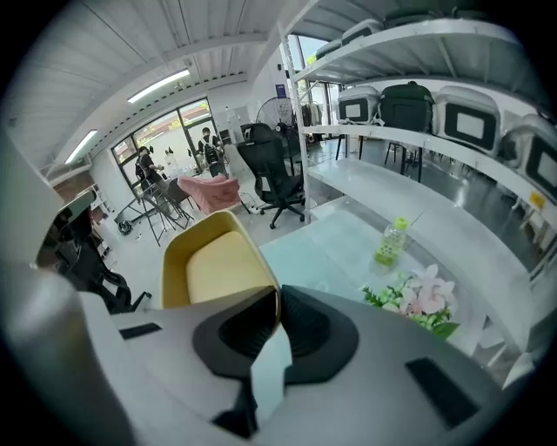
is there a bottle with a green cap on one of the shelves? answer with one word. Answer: yes
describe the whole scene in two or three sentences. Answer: a gripper is holding a pale yellow container in front of a white shelving unit, with a bottle and some pink and white flowers on a lower shelf and several grey and black cases higher up. behind it is a bright room with a black office chair, a pink seat or draped fabric, and large windows. the view is a round fisheye image with dark corners.
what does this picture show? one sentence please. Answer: a fisheye view of a gripper with a yellow container next to white shelves in a bright workspace.
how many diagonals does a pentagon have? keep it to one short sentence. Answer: a pentagon has five diagonals.
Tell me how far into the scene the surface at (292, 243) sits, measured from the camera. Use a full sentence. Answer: The range from the camera to the surface at (292, 243) is 0.52m.
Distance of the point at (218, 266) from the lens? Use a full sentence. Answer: The z-distance from the camera to the point at (218, 266) is 0.16m.
